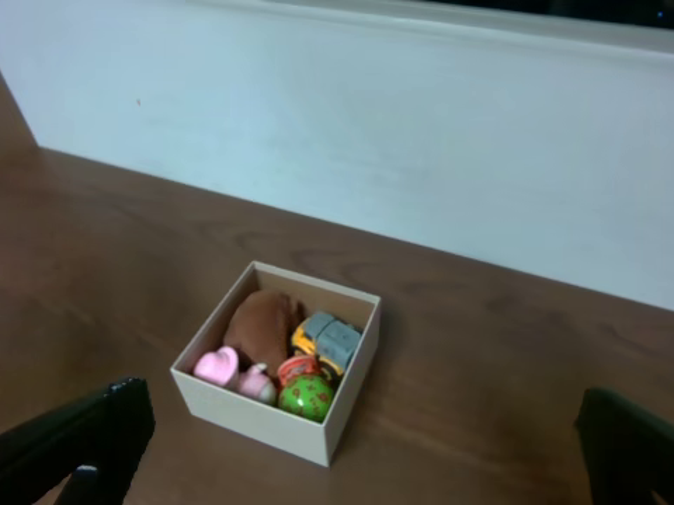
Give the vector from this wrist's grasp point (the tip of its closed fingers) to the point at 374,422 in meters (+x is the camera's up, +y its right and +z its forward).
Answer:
(-0.178, 0.042, 0.471)

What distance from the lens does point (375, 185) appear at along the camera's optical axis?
2.459ft

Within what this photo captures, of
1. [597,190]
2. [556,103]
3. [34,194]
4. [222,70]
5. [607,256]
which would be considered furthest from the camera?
[34,194]

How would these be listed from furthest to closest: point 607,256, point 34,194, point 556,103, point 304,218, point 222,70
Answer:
point 34,194 → point 304,218 → point 222,70 → point 607,256 → point 556,103

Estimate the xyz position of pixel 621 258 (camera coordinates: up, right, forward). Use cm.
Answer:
(-0.9, 42.4, 65.4)

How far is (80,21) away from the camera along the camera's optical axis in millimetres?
770

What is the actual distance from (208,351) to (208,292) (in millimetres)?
184

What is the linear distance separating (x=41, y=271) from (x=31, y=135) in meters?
0.432

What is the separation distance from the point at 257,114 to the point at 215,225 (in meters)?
0.227

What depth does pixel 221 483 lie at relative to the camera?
522 millimetres

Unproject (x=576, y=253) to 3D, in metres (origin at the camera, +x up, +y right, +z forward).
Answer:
(-0.001, 0.368, 0.678)

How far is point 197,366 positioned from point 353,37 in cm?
45.9

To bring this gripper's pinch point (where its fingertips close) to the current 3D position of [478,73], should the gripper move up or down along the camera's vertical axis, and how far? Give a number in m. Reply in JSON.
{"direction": "up", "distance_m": 0.259}

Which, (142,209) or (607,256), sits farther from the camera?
(142,209)

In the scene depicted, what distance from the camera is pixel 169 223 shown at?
2.843 ft

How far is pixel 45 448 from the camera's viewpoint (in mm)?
71

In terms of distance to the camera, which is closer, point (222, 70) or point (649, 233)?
point (649, 233)

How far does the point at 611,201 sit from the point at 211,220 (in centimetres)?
66.8

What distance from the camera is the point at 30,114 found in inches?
39.74

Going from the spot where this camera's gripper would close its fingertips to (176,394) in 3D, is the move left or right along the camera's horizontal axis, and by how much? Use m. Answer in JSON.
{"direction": "left", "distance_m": 0.214}

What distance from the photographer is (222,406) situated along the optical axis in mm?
517

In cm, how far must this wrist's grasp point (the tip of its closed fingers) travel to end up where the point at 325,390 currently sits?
45.7

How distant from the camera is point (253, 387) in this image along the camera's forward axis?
554 millimetres

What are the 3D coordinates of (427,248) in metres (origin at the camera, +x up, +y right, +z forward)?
(0.006, 0.160, 0.794)

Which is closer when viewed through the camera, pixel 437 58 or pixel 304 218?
pixel 437 58

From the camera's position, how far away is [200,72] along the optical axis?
0.740 m

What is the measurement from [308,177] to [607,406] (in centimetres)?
74.2
